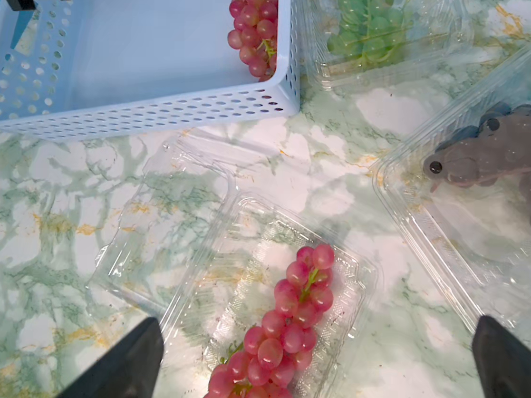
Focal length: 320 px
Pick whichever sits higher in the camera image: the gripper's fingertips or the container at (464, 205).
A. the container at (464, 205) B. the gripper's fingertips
A
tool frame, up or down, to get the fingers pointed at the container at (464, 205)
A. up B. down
B
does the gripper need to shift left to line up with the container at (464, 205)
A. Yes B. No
B
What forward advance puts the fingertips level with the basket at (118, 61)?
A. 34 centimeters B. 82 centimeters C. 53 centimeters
A
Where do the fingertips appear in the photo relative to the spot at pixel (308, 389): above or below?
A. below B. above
B
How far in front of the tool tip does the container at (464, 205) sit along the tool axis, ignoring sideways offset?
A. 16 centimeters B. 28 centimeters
A
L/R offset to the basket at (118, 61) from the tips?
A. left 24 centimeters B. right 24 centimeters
A
